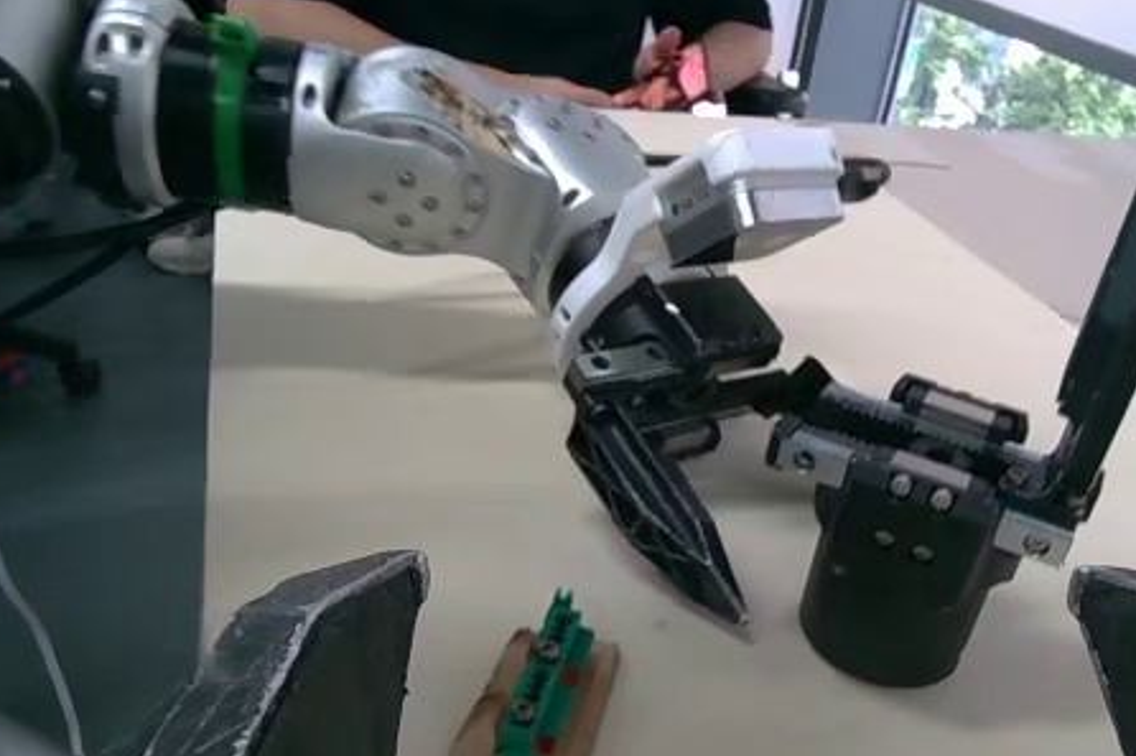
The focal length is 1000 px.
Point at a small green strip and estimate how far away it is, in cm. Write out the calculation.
Position in the image: (238, 42)
Opposite edges: (234, 19), (234, 204)
Size in the image = 204 - 19 = 185 px
Real size ≈ 5.6 cm
Depth = focal length * real size / size in the image = 1000 * 5.6 / 185 = 30.3 cm
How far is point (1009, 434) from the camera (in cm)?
24.9
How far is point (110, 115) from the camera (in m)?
0.291
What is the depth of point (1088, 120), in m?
1.350
